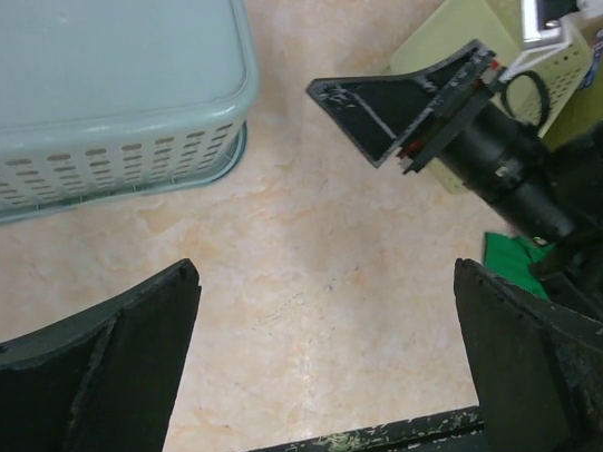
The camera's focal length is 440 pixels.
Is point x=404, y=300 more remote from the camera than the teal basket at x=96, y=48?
yes
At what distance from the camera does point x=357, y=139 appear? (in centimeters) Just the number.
30.2
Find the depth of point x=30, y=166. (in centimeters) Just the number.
28.4
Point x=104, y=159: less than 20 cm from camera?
no
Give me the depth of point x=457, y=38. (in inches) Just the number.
23.6
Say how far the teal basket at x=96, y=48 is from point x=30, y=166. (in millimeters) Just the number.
86
